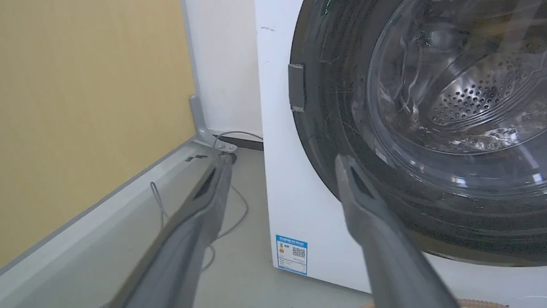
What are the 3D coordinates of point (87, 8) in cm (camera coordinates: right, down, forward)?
(-45.3, -35.2, 63.7)

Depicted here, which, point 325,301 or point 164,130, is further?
point 164,130

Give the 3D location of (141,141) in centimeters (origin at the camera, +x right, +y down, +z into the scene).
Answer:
(-43.1, -4.3, 88.3)

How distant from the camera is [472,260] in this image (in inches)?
14.26

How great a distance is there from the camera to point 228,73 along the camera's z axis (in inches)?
39.65

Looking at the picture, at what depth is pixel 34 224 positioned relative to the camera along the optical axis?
0.643 meters

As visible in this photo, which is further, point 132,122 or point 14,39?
point 132,122

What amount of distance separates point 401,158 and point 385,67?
141 mm

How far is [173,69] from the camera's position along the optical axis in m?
0.942

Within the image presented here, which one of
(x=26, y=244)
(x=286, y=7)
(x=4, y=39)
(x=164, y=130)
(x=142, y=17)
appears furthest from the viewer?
(x=164, y=130)

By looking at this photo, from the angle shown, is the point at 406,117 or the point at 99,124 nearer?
the point at 406,117

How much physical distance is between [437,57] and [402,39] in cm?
5.7

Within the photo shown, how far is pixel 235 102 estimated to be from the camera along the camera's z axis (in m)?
1.061

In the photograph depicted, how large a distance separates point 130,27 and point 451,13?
798mm

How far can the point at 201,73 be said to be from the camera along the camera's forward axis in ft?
3.436

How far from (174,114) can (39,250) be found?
0.549m

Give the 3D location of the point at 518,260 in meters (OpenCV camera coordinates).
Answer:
(0.334, 0.147, 0.333)

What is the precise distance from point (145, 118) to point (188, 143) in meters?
0.248

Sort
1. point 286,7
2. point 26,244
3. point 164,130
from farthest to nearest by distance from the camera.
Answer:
point 164,130
point 26,244
point 286,7

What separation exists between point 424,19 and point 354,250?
398 mm

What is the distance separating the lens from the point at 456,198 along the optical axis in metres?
0.370

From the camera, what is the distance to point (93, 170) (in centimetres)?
75.5

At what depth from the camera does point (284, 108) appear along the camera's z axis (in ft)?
1.289
